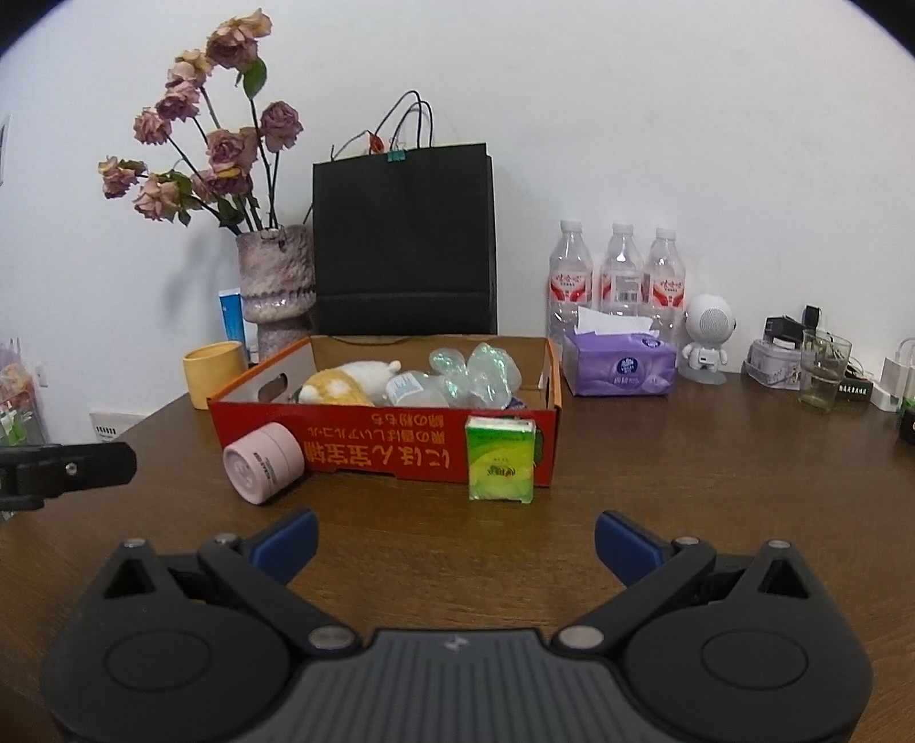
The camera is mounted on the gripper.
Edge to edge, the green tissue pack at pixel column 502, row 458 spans 5.1 centimeters.
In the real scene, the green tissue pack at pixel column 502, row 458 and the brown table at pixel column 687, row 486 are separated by 17.4 centimeters, point to point.
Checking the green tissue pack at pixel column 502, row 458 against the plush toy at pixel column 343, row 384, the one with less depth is the green tissue pack.
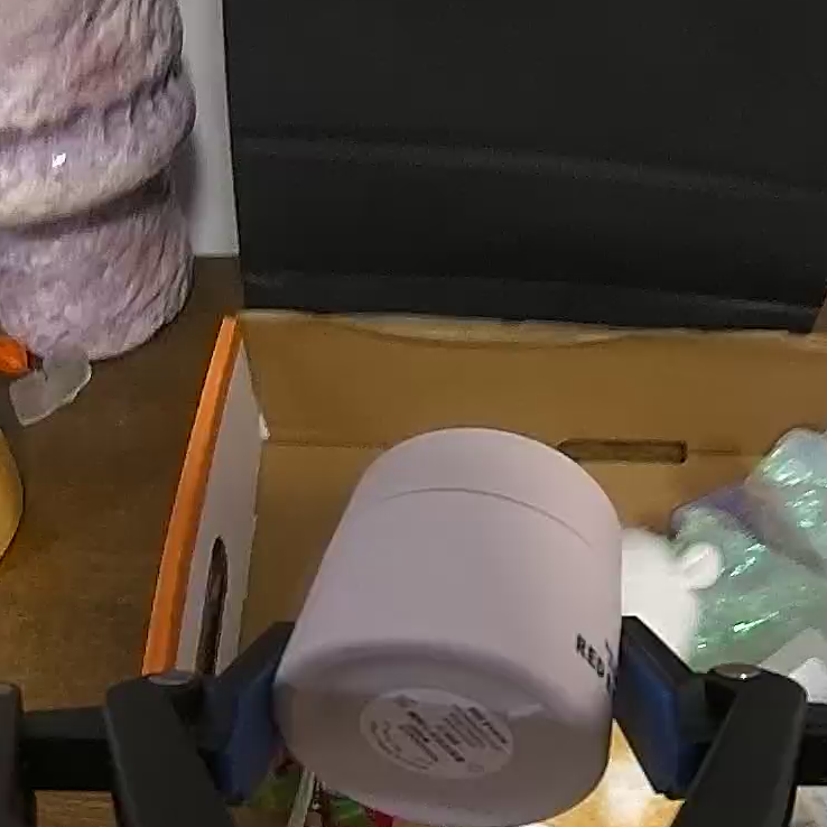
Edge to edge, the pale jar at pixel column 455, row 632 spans 4.9 centimeters.
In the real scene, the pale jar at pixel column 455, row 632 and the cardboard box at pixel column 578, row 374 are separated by 22.9 centimeters, point to point.
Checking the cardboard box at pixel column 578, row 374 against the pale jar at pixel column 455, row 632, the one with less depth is the pale jar.
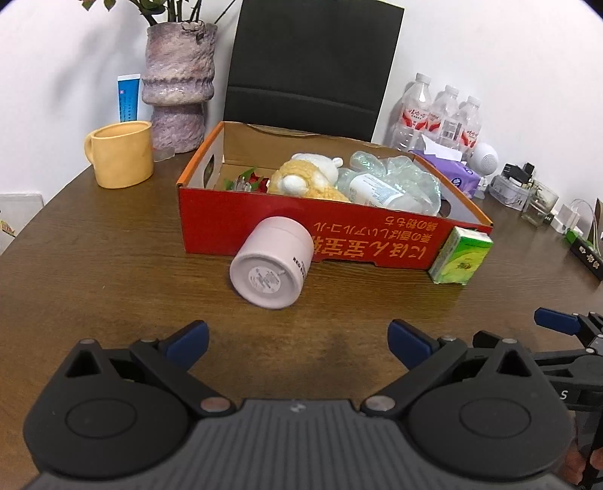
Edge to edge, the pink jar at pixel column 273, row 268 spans 5.2 centimeters.
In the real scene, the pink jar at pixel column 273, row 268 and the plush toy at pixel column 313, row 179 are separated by 11.5 centimeters, point to point.
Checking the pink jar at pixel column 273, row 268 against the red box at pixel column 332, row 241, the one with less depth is the pink jar.
